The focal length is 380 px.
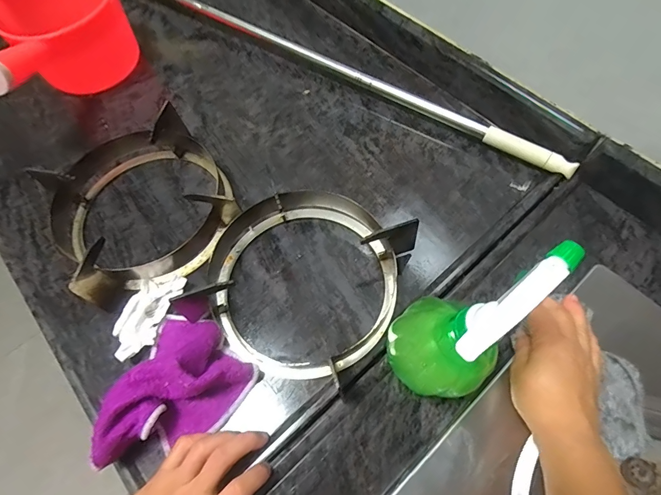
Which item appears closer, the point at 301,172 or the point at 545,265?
the point at 545,265

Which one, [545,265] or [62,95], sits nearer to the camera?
[545,265]

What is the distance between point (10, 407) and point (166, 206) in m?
1.214

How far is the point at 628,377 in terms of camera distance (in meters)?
0.340

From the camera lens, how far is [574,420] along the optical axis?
0.908ft

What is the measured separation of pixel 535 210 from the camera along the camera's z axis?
0.452 metres

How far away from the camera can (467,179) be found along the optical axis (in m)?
0.481

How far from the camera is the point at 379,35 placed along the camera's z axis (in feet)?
1.883

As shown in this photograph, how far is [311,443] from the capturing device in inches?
14.15

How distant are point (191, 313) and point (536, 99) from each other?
1.565 ft

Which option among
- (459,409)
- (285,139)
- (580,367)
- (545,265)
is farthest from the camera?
(285,139)

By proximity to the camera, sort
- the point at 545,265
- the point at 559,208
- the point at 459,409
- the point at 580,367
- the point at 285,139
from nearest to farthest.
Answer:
the point at 545,265
the point at 580,367
the point at 459,409
the point at 559,208
the point at 285,139

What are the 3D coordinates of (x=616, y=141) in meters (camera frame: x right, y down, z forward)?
(0.322, -0.119, 0.426)

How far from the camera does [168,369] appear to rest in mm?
339

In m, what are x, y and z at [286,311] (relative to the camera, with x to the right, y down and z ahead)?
(-0.049, 0.071, 0.416)

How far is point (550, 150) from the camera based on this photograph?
0.473m

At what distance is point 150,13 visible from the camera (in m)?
0.651

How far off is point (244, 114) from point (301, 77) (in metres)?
0.109

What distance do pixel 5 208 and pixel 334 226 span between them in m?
0.427

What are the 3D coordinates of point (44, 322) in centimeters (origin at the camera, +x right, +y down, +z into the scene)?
(-31.8, 8.3, 42.0)

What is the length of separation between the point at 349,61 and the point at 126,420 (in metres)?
0.550

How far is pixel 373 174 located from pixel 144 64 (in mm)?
412
